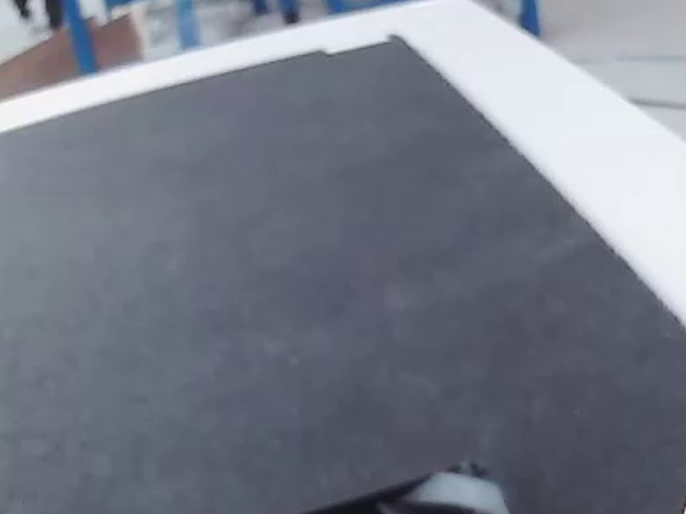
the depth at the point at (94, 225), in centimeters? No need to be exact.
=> That's 67 centimeters.
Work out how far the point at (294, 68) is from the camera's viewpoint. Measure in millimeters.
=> Maybe 924 millimeters.
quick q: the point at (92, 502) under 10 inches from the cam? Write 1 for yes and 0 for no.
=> 0
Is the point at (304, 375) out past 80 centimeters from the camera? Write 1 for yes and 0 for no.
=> 0
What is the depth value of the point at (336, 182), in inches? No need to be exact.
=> I'd estimate 26 inches.
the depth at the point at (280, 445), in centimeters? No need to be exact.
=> Maybe 42 centimeters.
